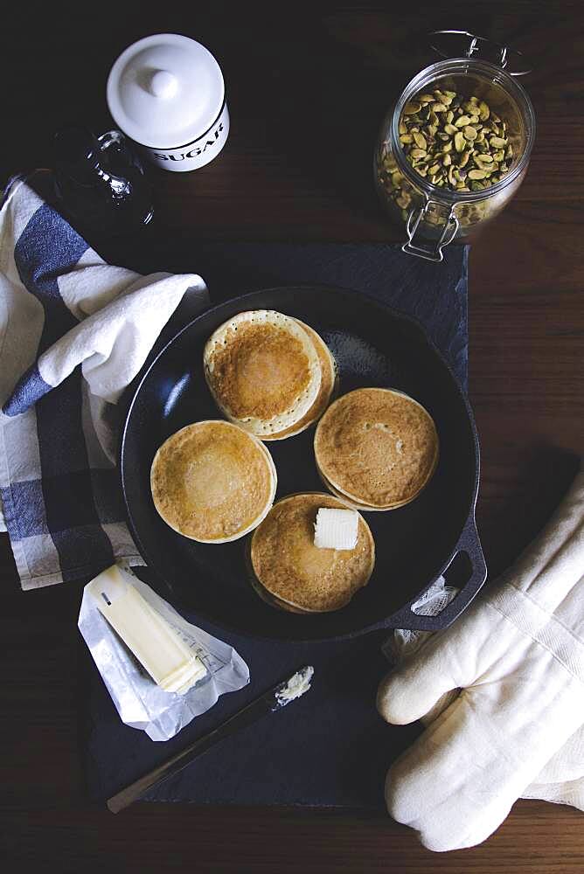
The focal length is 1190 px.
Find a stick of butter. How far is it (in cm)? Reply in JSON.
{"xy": [146, 633], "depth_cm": 99.1}
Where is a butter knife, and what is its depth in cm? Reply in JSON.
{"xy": [217, 737], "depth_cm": 99.8}
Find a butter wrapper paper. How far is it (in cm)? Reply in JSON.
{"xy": [139, 683], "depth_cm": 100.1}
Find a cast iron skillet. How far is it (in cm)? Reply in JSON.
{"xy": [392, 530], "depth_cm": 100.4}
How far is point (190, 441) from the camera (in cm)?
97.5
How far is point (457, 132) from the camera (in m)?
0.939
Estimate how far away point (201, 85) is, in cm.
91.3
